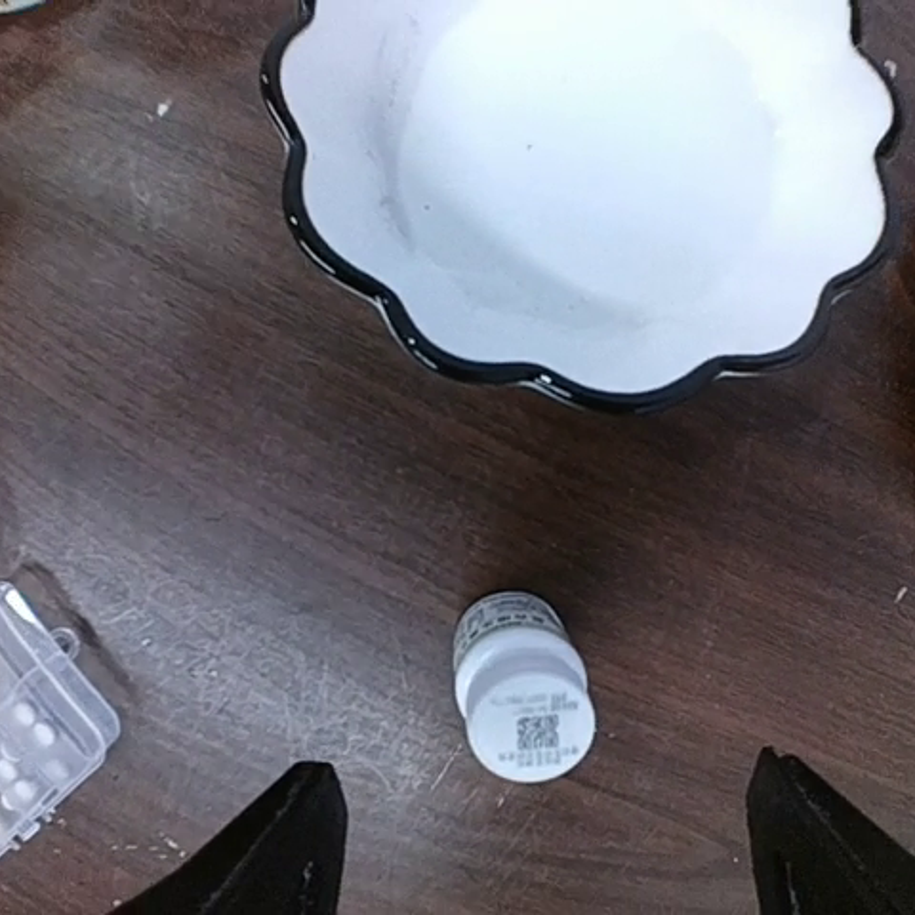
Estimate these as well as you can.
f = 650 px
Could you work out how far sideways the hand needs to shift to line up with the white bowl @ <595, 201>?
right 1.3 centimetres
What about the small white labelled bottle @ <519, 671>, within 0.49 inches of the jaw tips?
no
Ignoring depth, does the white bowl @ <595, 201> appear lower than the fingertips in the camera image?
no
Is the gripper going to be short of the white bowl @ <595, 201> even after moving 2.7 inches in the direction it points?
yes
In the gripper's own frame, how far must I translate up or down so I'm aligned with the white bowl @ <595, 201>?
up 8.3 centimetres
